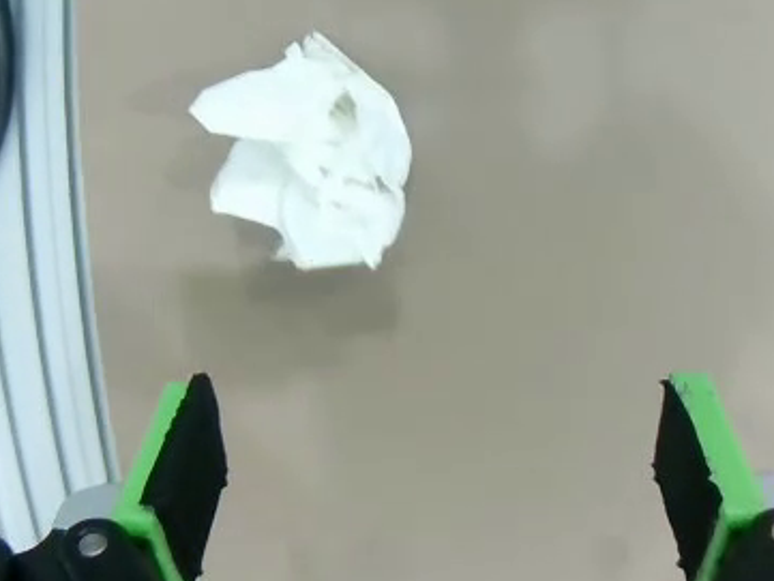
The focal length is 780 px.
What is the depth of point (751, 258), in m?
0.206
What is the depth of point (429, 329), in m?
0.210
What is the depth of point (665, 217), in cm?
20.6
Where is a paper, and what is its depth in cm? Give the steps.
Location: (318, 159)
Edge pixels: (259, 71), (359, 263)
Size in pixels = sqrt((359 - 259)**2 + (263 - 71)**2) = 216 px
Real size ~ 5.3 cm
Depth = focal length * real size / size in pixels = 780 * 5.3 / 216 = 19.1 cm
